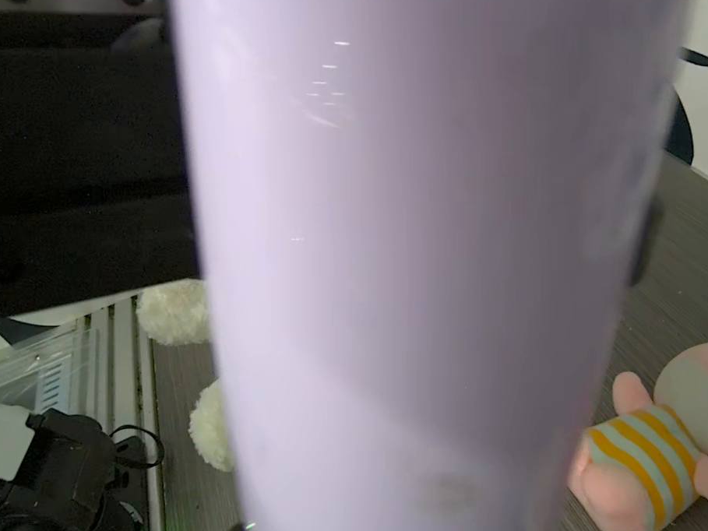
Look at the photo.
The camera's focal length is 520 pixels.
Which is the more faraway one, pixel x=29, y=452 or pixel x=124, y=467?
pixel x=124, y=467
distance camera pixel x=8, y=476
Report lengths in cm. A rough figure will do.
36
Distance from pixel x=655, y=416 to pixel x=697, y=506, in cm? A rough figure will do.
8
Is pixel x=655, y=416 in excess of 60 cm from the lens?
Nope.
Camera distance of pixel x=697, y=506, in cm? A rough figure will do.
39
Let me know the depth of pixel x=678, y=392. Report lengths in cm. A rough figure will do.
38
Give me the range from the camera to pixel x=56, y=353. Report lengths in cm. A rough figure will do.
67
